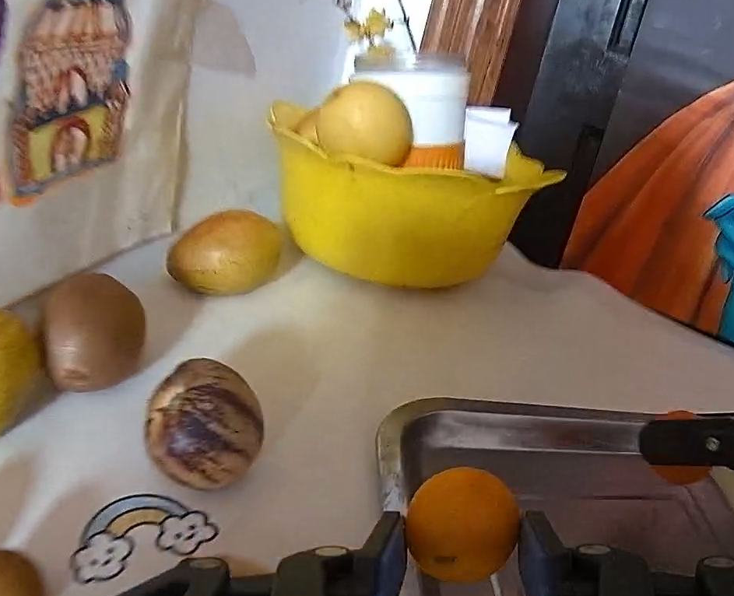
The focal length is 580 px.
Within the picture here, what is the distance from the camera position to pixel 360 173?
33.7 centimetres

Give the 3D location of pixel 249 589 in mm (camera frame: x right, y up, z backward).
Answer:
(-23, -52, -95)

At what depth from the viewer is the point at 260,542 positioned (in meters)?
0.199

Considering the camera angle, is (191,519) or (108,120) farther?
(108,120)

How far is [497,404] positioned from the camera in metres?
0.280

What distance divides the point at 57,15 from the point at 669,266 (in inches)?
28.72

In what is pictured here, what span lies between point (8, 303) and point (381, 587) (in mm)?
244

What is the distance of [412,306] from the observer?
15.34 inches

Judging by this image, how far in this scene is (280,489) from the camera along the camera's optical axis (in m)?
0.226

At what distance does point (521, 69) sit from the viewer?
0.662m

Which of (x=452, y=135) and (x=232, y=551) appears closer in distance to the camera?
(x=232, y=551)

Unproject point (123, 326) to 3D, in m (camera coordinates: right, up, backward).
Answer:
(-0.117, -0.010, -0.258)

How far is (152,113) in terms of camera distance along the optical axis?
0.318 meters

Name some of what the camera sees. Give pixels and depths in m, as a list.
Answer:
- striped fruit (205, 422): 0.196 m
- kiwi (93, 331): 0.246 m
- small orange fruit (462, 524): 0.143 m
- metal tray (534, 428): 0.274 m
- yellow bowl (401, 221): 0.358 m
- yellow fruit (365, 122): 0.320 m

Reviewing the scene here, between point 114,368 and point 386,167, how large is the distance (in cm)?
18.3

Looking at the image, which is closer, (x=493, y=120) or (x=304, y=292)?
(x=304, y=292)

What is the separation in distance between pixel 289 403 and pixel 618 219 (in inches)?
22.66

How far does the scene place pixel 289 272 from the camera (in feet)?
1.326
